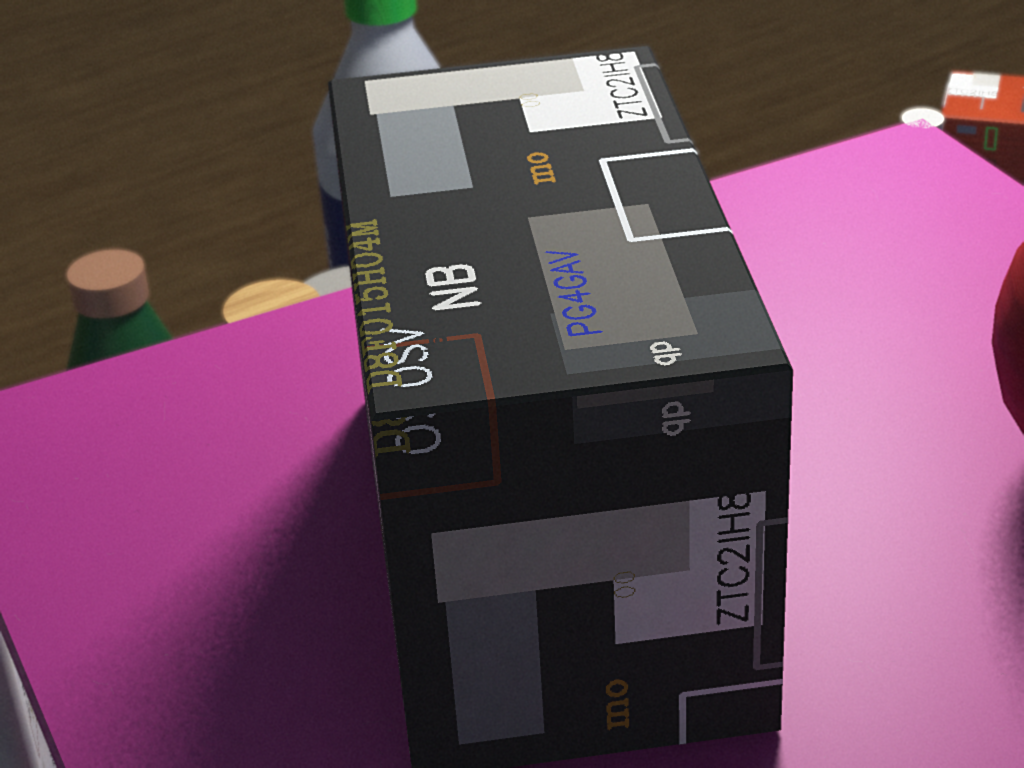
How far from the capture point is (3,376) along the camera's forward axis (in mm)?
2267

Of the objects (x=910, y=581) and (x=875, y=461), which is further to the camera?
(x=875, y=461)

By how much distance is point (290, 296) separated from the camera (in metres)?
0.614

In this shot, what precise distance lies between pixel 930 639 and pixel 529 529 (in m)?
0.091

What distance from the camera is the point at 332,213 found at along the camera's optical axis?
2.858 ft

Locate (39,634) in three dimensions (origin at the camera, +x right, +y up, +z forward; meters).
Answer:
(-0.088, -0.047, 0.373)

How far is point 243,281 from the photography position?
240.7cm

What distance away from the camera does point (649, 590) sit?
0.320 metres

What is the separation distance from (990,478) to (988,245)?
0.293 ft

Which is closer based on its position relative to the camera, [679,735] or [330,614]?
[679,735]

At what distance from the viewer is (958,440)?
407 mm

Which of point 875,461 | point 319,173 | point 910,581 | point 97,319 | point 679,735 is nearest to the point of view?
point 679,735

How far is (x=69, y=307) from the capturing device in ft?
7.806

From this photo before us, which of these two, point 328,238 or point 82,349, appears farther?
point 328,238

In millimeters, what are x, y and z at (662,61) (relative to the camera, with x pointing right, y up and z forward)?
(213, 457, 2831)

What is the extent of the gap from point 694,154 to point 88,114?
2539 mm

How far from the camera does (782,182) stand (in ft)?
1.630

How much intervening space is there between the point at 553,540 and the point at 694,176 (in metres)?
0.074

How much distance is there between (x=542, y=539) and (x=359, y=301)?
0.048 m

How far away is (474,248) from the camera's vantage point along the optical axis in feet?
1.085

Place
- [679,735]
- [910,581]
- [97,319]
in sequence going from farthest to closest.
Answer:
[97,319] → [910,581] → [679,735]

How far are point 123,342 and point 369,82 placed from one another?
42.2 cm

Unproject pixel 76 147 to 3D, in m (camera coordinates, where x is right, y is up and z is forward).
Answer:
(-0.591, 0.321, 2.712)
